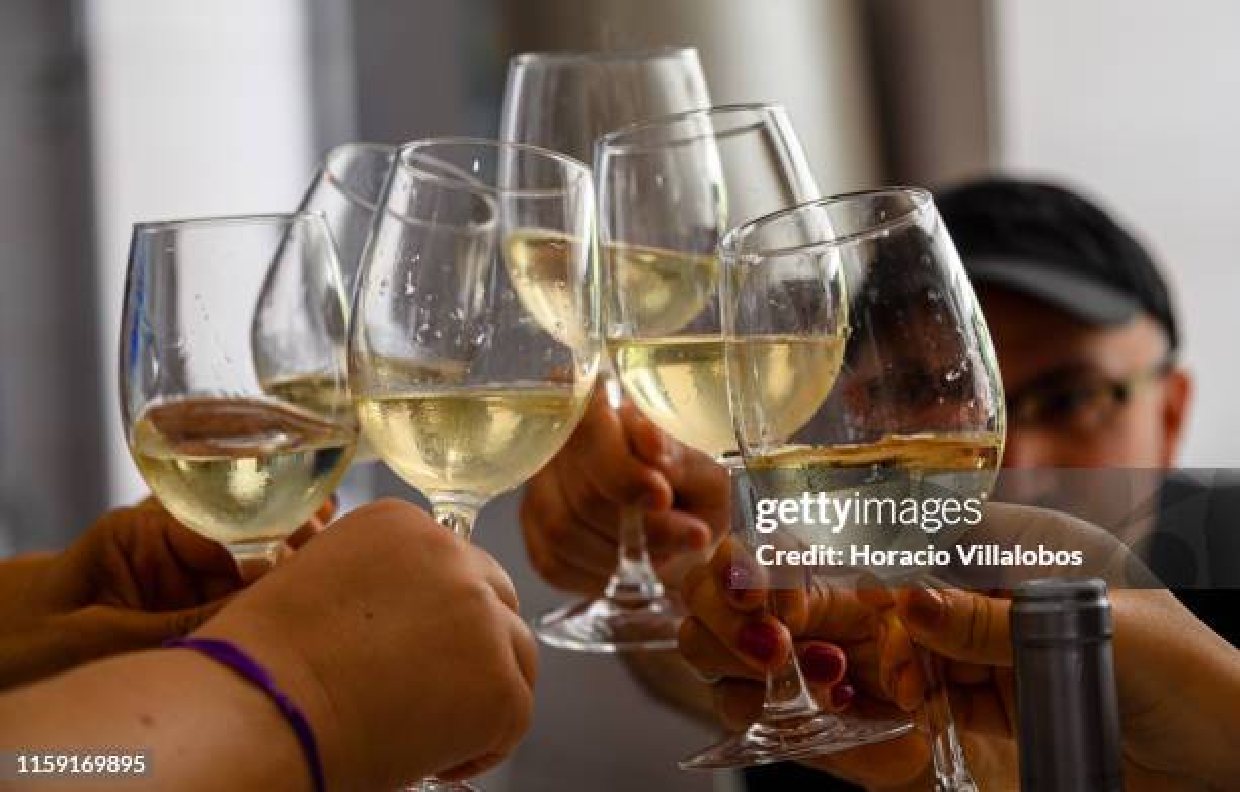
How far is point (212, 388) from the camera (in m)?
0.924
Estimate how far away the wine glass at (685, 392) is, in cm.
100.1
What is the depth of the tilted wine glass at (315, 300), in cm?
111.5
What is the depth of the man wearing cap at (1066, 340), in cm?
183.6
